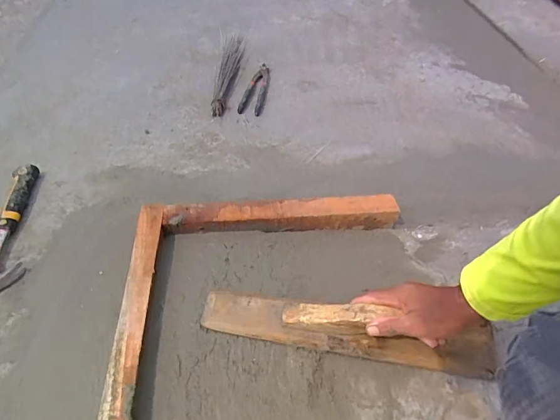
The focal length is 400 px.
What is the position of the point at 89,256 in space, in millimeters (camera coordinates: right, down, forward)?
(-322, 79, 668)

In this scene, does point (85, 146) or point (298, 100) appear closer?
point (85, 146)

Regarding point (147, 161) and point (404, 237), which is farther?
point (147, 161)

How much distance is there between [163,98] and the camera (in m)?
1.017

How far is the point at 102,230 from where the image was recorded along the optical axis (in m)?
0.709

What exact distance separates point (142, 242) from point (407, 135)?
0.627 meters

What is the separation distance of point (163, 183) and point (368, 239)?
16.13 inches

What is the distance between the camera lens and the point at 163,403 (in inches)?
19.19

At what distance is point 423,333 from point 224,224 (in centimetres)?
34.0

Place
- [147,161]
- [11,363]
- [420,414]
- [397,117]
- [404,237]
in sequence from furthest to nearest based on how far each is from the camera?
[397,117], [147,161], [404,237], [11,363], [420,414]

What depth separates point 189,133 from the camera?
2.963 feet

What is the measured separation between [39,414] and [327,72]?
96.6 cm

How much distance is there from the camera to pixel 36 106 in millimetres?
1010

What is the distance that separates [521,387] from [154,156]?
78.6 centimetres

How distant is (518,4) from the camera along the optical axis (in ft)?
4.450

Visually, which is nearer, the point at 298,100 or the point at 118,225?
the point at 118,225

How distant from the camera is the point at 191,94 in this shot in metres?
1.015

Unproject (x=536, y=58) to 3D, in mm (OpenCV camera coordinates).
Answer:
(735, -434, 1132)

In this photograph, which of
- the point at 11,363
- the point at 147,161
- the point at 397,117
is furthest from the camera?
the point at 397,117

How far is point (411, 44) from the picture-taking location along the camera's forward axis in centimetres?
119.8

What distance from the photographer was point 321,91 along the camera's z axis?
3.371ft

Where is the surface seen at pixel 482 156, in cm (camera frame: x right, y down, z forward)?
(44.5, -11.8, 86.8)

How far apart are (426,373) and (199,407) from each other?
29.4 cm
